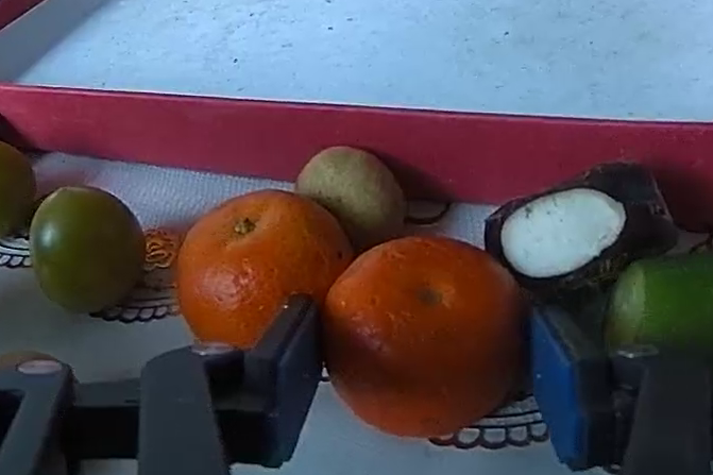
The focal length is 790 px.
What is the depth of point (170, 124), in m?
0.23
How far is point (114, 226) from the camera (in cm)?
19.4
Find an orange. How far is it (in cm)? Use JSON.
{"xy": [422, 320], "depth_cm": 14.4}
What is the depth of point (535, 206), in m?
0.17
